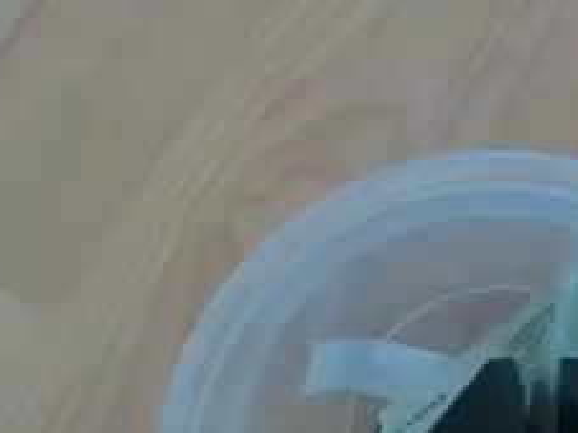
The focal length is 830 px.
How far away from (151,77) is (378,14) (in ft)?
0.180

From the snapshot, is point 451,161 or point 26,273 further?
point 26,273

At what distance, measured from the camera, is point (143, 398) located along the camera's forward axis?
7.69 inches

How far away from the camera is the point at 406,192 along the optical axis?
18.2 cm

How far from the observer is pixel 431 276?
178 mm

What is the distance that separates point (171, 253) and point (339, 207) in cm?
4.0

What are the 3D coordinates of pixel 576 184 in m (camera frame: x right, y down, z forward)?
(0.062, -0.007, 0.172)

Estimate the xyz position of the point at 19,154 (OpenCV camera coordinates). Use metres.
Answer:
(-0.061, -0.014, 0.209)

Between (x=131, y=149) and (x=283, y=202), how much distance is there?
39 mm

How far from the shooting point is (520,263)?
0.172m

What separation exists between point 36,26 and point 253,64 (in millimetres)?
54

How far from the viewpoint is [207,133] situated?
0.648 ft

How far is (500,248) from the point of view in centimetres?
17.4

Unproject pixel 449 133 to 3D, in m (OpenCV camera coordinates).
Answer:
(0.036, -0.019, 0.182)

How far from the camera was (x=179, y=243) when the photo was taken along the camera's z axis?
0.197 m

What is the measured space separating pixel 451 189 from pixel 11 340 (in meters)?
0.108

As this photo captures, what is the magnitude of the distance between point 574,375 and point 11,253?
0.149 m

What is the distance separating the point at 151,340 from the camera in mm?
196

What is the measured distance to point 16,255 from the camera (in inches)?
8.15
